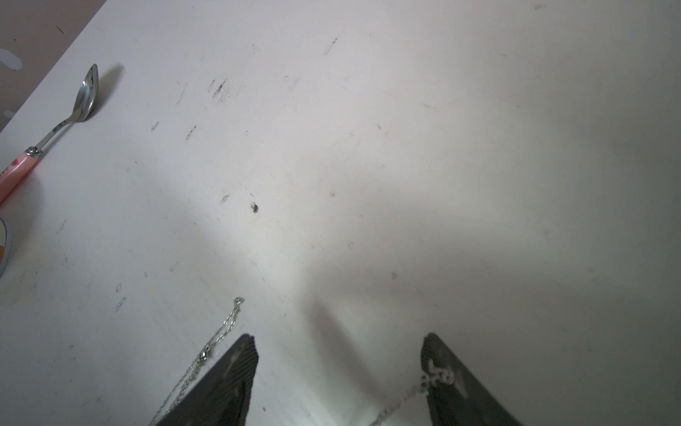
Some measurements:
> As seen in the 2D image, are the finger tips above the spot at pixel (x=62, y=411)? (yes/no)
Yes
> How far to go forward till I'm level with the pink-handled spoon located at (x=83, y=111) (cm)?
Approx. 16.4 cm
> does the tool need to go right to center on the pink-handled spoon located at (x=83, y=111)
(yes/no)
No
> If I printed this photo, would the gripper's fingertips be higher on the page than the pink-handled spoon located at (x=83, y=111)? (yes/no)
No
